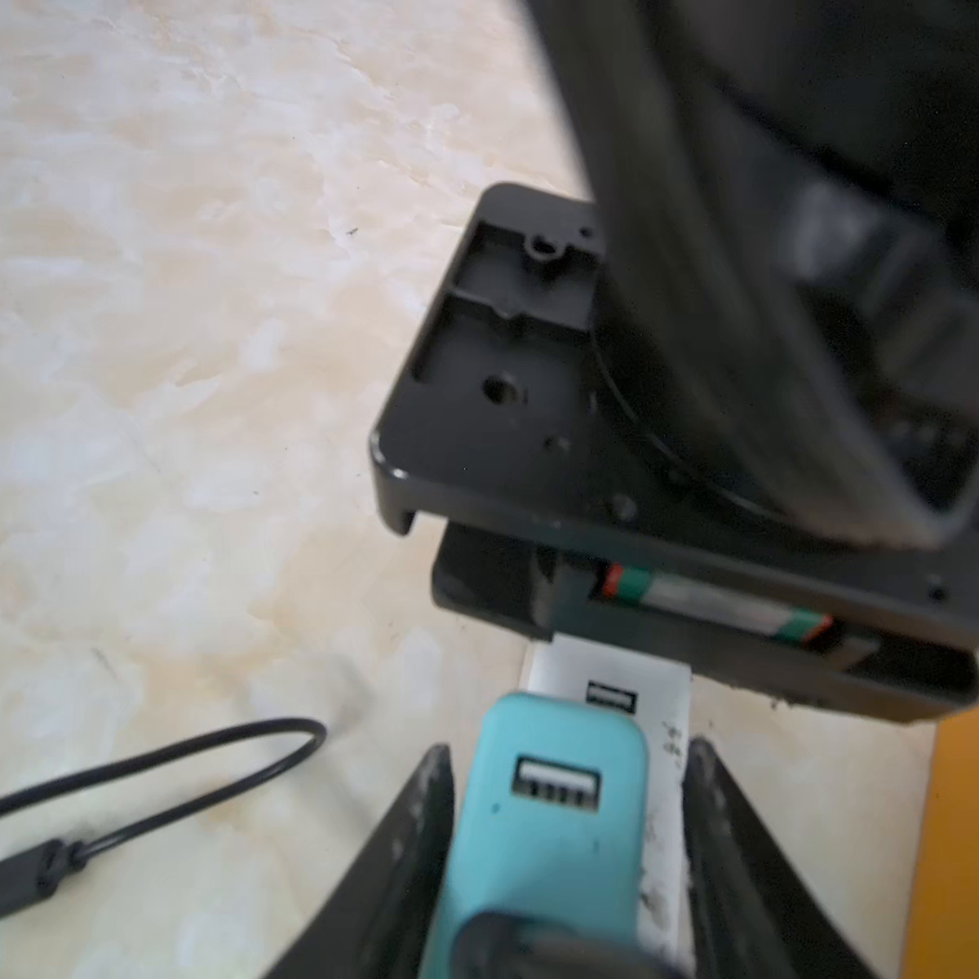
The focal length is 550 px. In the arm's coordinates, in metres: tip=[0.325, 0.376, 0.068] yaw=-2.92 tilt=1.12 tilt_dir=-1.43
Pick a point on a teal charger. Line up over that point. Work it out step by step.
Teal charger: pixel (546, 848)
Spot straight below the gripper: (571, 782)
Offset right in the image ≈ -0.007 m
Offset up in the image ≈ -0.011 m
Image right, in the arm's axes = (cos(yaw), sin(yaw)) = (cos(-2.92), sin(-2.92)) = (-0.976, -0.220)
Image up, in the arm's axes = (-sin(yaw), cos(yaw)) = (0.220, -0.976)
Move = offset right × image right + offset up × image up = -0.007 × (-0.976, -0.220) + (-0.011) × (0.220, -0.976) = (0.004, 0.012) m
Goal = tip + move = (0.325, 0.376) + (0.004, 0.012) = (0.329, 0.388) m
Distance to move = √(0.004² + 0.012²) = 0.013 m
Lined up to begin with (within 0.02 m)? 0.013 < 0.02, so yes
